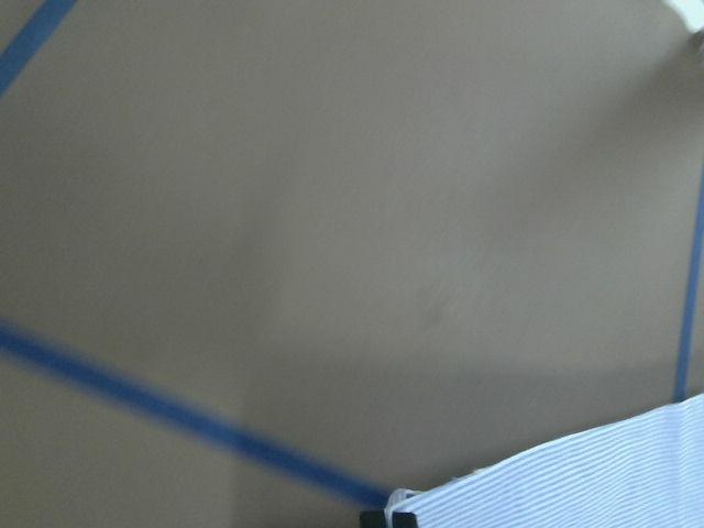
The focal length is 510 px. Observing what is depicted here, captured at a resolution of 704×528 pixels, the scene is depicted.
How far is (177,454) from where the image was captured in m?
0.208

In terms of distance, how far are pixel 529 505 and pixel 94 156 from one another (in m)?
0.266

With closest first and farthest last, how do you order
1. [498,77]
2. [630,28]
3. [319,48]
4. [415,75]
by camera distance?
[319,48], [415,75], [498,77], [630,28]

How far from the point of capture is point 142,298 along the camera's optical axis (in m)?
0.218

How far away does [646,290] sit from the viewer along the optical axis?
0.331 m

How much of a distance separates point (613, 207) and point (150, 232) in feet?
0.944

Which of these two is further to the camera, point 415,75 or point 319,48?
point 415,75

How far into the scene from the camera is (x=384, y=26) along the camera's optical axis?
12.06 inches

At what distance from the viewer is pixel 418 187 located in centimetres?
28.6

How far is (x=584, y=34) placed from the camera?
1.230 feet

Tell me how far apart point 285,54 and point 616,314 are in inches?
9.79

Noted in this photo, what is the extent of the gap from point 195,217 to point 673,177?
0.339 m

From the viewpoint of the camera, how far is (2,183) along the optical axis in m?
0.209

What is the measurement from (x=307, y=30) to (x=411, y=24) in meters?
0.071

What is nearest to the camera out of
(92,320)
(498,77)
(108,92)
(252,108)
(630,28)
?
(92,320)

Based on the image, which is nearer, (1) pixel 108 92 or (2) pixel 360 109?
(1) pixel 108 92

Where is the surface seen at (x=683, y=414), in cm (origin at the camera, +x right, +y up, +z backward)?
(20.4, -9.1, -31.3)

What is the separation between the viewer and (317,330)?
242 mm

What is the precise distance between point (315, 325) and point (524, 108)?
20.5 cm

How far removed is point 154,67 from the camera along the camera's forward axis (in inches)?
9.67

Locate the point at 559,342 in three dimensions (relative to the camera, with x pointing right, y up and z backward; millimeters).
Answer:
(118, -43, -293)

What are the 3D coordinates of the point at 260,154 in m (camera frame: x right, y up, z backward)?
(-0.046, 0.056, -0.255)

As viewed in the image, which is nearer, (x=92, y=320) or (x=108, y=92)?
(x=92, y=320)
